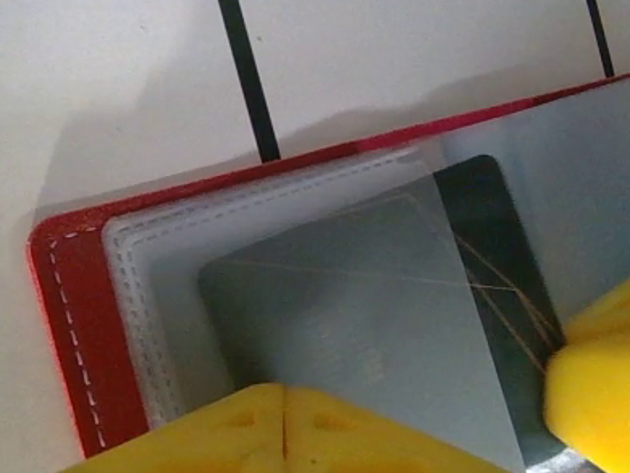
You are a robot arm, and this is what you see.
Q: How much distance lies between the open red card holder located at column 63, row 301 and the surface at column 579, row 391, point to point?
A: 8.2 centimeters
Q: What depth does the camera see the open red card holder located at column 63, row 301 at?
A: 8.9 centimeters
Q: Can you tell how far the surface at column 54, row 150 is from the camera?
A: 9.0 centimeters
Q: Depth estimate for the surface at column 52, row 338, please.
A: 8.8 centimeters
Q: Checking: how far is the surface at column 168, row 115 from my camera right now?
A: 9.9 centimeters
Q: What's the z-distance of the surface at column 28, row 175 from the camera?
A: 8.8 centimeters
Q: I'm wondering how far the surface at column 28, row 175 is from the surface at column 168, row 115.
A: 2.4 centimeters
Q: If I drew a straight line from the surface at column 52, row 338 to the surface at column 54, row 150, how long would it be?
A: 2.7 centimeters
